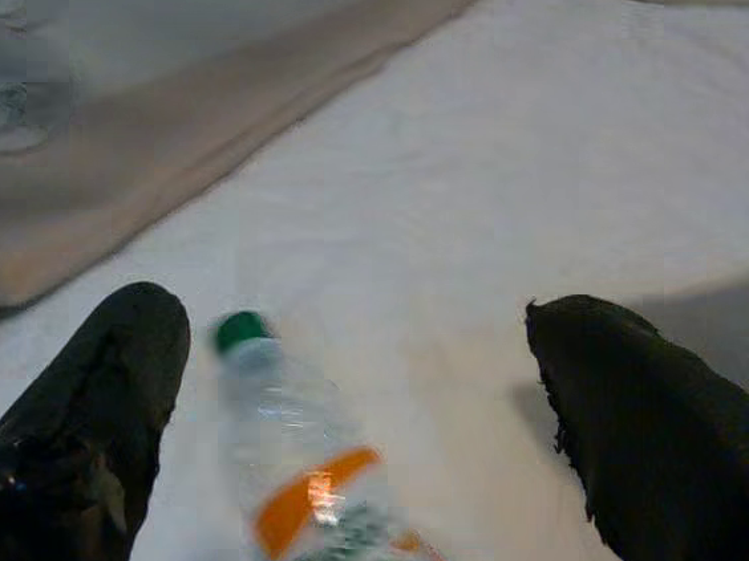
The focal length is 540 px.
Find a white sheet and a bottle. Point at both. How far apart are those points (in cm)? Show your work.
White sheet: pixel (553, 147), depth ≈ 46.6 cm
Bottle: pixel (331, 532), depth ≈ 18.1 cm
Offset in the image plane ≈ 27.5 cm
Depth offset = 46.6 − 18.1 = 28.5 cm
Straight-line distance = √(offset in the image plane² + depth offset²) = √(27.5² + 28.5²) = 39.6 cm
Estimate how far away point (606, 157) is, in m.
0.45
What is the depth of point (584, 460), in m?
0.08
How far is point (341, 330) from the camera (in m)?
0.30
